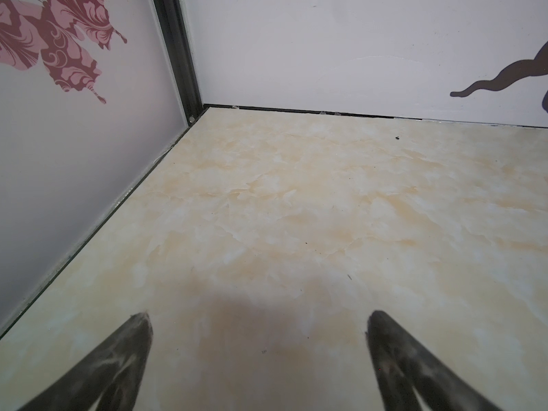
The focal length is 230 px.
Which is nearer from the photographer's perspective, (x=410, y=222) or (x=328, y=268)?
(x=328, y=268)

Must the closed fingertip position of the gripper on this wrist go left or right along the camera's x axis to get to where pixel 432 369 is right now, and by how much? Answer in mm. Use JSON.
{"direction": "right", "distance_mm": 54}

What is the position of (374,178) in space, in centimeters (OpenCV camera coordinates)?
(12.1, -3.2, 28.9)

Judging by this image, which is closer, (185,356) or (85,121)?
(185,356)

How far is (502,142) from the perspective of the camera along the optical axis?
1.091 feet

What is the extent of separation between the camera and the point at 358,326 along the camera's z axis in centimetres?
17.9

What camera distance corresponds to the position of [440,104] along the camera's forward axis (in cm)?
39.4

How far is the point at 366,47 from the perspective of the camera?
0.364 metres

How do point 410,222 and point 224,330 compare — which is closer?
point 224,330

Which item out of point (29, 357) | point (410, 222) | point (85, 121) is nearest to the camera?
point (29, 357)

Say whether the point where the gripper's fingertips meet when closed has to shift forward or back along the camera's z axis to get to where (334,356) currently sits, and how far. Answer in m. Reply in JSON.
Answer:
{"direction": "forward", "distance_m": 0.071}

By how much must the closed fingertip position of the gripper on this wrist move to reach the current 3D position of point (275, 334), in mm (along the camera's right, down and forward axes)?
(9, 42, 79)

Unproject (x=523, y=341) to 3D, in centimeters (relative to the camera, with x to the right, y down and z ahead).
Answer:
(16.9, 8.6, 17.4)

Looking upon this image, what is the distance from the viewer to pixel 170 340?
17.1 centimetres

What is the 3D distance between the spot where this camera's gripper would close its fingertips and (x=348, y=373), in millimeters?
103

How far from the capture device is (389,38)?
0.352 m

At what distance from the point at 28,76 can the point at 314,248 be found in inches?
12.90

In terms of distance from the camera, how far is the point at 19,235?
0.218 m

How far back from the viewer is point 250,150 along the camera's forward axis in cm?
33.3

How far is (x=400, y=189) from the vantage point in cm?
27.5

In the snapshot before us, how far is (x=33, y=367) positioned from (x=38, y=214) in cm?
15.1

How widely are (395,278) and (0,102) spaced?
38.6 centimetres

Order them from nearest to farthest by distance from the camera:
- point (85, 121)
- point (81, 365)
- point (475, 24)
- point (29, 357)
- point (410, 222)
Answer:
point (81, 365)
point (29, 357)
point (410, 222)
point (85, 121)
point (475, 24)

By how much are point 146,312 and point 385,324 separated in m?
0.177

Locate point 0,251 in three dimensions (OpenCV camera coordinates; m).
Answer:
(-0.269, 0.043, 0.206)

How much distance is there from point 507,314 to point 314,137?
264 millimetres

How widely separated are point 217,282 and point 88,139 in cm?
24.7
